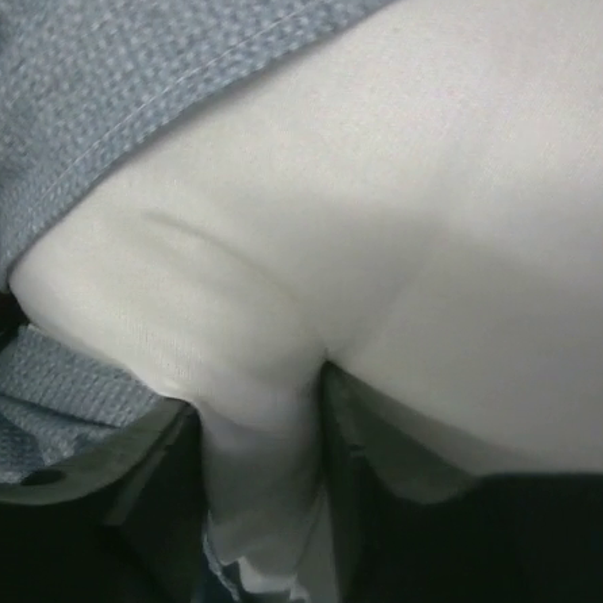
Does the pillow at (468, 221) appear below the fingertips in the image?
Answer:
No.
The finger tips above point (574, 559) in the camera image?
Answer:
Yes.
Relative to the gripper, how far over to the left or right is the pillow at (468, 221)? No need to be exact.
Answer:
Right 4 cm.
